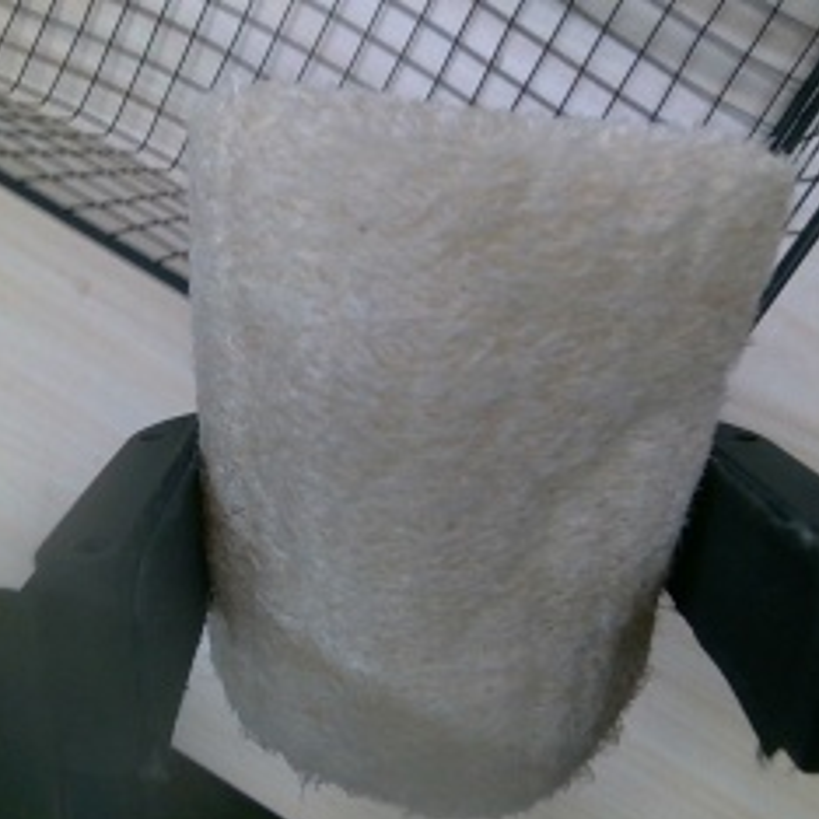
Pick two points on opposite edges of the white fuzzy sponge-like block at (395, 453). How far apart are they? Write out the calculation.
Actual span: about 4.5 cm
Opposite edges: (204, 432), (691, 488)
Span in the image = sqrt((691 - 204)^2 + (488 - 432)^2) = 490 px
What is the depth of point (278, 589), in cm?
7.0
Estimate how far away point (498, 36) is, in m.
0.225
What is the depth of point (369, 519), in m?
0.064
